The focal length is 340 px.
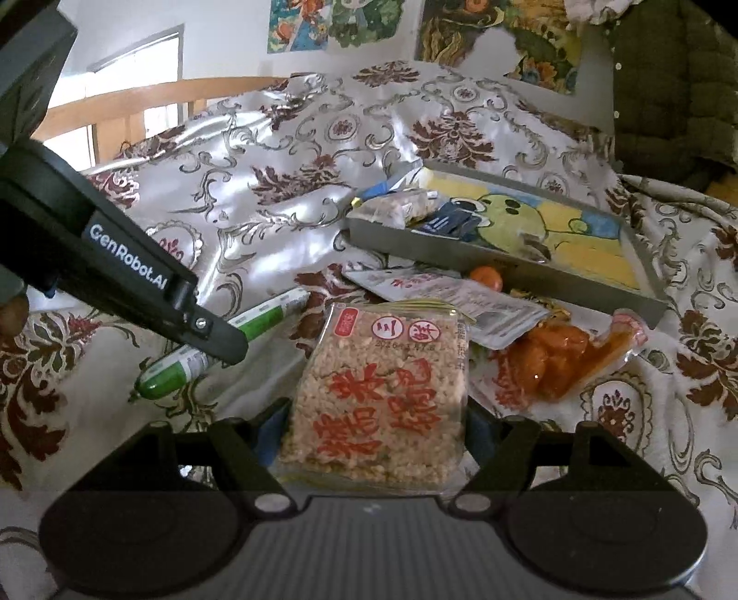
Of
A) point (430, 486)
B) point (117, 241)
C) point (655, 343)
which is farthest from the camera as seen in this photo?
point (655, 343)

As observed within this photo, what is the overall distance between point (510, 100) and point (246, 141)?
56.7cm

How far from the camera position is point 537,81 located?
2.610 feet

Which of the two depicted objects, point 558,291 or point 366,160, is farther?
point 366,160

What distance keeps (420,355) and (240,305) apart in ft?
0.507

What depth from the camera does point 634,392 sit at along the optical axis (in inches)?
7.26

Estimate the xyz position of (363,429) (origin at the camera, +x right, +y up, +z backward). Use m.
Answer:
(-0.004, -0.039, -0.119)

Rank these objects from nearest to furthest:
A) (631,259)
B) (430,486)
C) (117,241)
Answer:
(117,241), (430,486), (631,259)

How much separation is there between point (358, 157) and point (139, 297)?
510 mm

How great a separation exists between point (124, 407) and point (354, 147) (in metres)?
0.520

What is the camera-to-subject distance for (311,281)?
275mm

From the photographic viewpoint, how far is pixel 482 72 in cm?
83.6

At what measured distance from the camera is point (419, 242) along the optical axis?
1.090ft

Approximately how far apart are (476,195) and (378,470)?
1.544 feet

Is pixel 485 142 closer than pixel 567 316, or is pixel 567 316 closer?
pixel 567 316

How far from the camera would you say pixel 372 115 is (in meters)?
0.557

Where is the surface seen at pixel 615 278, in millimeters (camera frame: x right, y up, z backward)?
(295, 52, -339)

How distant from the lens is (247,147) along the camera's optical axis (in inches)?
19.03

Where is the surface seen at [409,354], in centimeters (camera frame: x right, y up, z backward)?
(1.5, -1.4, -14.3)

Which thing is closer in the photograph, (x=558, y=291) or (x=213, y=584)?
(x=213, y=584)

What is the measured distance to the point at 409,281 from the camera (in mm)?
278

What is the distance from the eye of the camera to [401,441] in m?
0.115

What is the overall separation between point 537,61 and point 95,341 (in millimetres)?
1232
